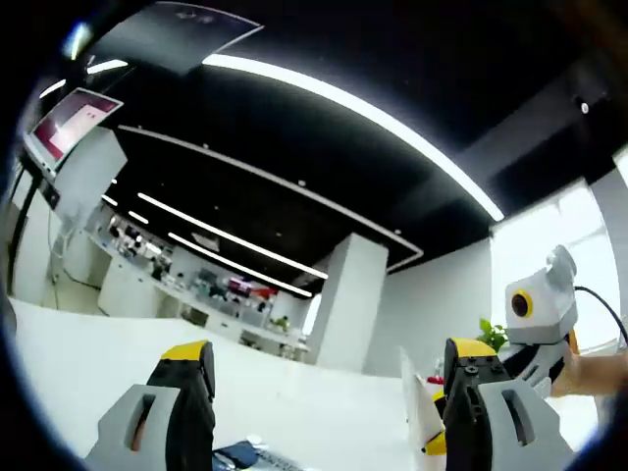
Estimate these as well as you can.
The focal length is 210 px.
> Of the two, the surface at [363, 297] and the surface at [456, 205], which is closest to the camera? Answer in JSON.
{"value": "surface at [456, 205]"}
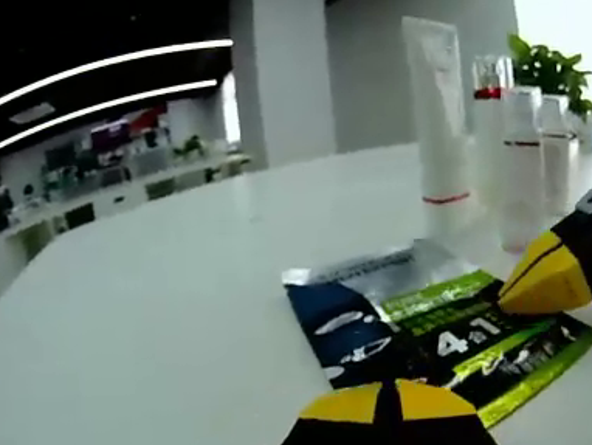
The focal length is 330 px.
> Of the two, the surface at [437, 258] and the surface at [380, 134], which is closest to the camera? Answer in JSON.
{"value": "surface at [437, 258]"}
